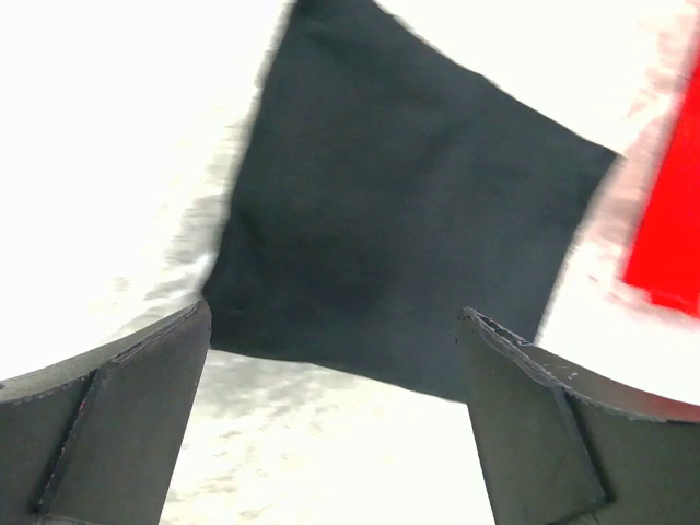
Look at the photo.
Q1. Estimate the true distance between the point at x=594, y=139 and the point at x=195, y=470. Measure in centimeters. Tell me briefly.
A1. The distance separating the point at x=594, y=139 and the point at x=195, y=470 is roughly 38.9 cm.

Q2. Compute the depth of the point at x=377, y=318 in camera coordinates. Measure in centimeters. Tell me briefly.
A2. The camera sees the point at x=377, y=318 at a depth of 28.9 cm.

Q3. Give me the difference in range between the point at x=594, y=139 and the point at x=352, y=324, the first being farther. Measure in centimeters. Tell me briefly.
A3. The front-to-back separation from the point at x=352, y=324 back to the point at x=594, y=139 is 7.6 cm.

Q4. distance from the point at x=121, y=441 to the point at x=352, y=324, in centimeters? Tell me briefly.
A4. The point at x=121, y=441 and the point at x=352, y=324 are 19.4 cm apart.

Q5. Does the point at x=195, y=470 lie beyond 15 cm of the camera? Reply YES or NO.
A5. YES

